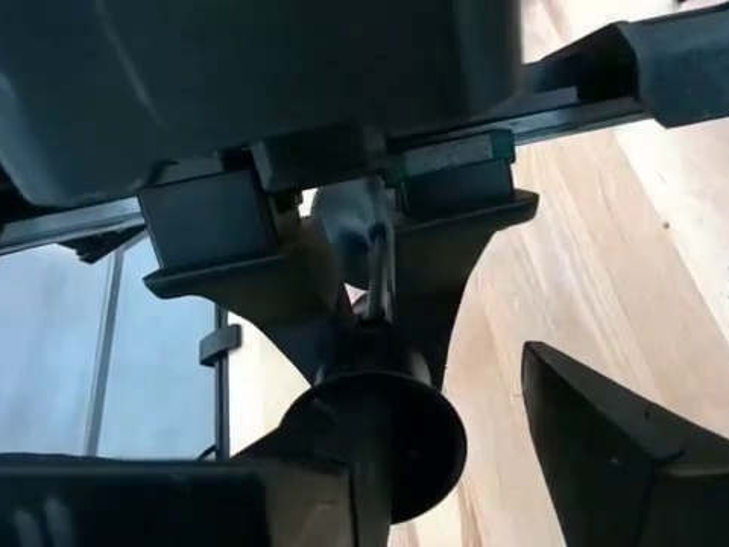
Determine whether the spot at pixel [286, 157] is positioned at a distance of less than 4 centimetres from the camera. No
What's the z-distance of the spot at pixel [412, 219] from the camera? 10.2 centimetres
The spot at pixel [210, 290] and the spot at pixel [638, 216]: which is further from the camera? The spot at pixel [638, 216]
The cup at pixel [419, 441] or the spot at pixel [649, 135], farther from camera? The spot at pixel [649, 135]
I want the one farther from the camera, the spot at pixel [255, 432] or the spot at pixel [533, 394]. The spot at pixel [255, 432]
